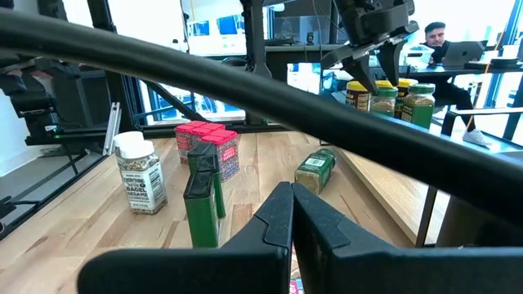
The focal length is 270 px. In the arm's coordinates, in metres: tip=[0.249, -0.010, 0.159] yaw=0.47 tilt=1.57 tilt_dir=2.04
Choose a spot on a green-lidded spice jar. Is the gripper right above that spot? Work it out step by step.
Green-lidded spice jar: pixel (313, 171)
Where the gripper would land: below the image
Error right in the image ≈ 0.067 m
Error up in the image ≈ 0.293 m
Image right, in the arm's axes = (cos(yaw), sin(yaw)) = (cos(0.47), sin(0.47)) = (0.892, 0.453)
Image up, in the arm's axes = (-sin(yaw), cos(yaw)) = (-0.453, 0.892)
Move = error right · image right + error up · image up = 0.067 · (0.892, 0.453) + 0.293 · (-0.453, 0.892) = (-0.073, 0.292) m
Goal = tip + move = (0.249, -0.010) + (-0.073, 0.292) = (0.176, 0.282) m
Distance to move = √((-0.073)² + 0.292²) = 0.301 m
Lined up (within 0.02 m)? 0.301 ≥ 0.02, so no
